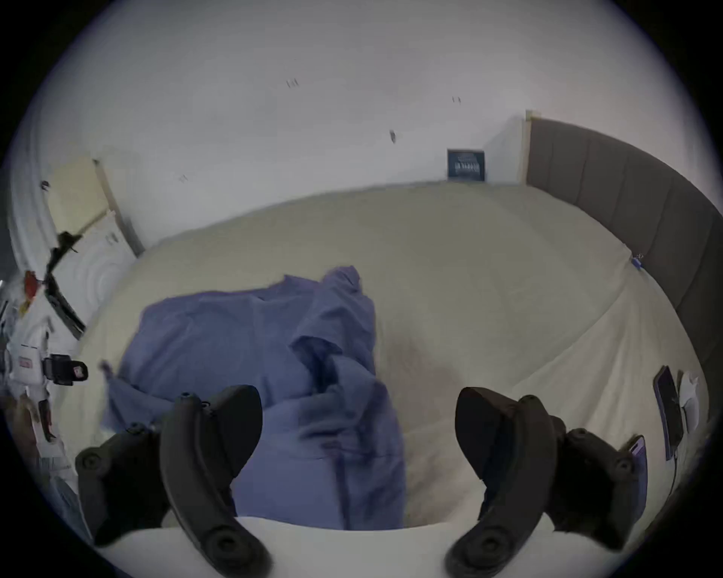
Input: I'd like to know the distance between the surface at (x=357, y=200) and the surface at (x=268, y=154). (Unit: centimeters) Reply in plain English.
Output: The direct distance between the surface at (x=357, y=200) and the surface at (x=268, y=154) works out to 44.6cm.
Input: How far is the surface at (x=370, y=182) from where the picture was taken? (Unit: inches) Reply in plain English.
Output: The camera is separated from the surface at (x=370, y=182) by 31.6in.
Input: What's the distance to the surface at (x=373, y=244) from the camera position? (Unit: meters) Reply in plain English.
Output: The camera sees the surface at (x=373, y=244) at a depth of 0.418m.
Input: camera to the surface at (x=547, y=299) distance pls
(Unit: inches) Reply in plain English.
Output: The depth of the surface at (x=547, y=299) is 9.6in.
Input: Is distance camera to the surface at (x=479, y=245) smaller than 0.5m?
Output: yes
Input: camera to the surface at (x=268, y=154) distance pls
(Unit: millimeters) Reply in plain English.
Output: Seen from the camera, the surface at (x=268, y=154) lies at a depth of 699mm.
